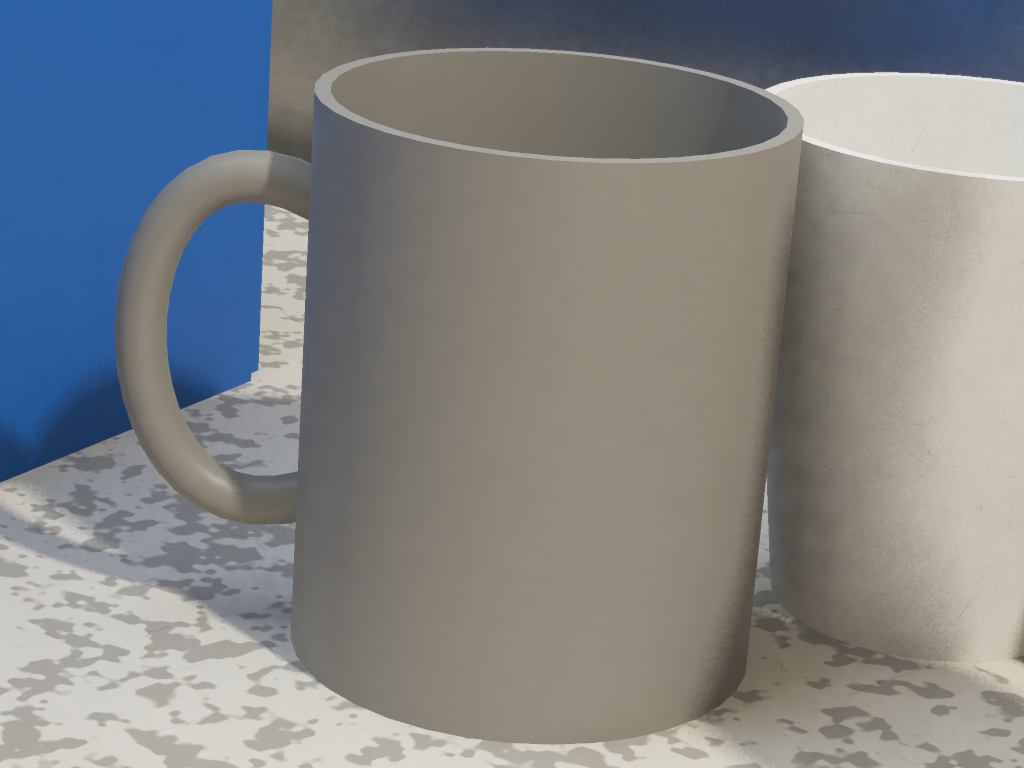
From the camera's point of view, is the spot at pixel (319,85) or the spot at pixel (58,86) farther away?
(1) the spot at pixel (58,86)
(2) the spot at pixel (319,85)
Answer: 1
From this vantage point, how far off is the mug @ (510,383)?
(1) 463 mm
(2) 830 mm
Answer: 1
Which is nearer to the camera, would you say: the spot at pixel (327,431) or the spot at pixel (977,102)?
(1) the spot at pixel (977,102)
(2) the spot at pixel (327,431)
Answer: 2
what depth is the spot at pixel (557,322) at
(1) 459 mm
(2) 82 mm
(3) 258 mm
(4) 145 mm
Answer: 1
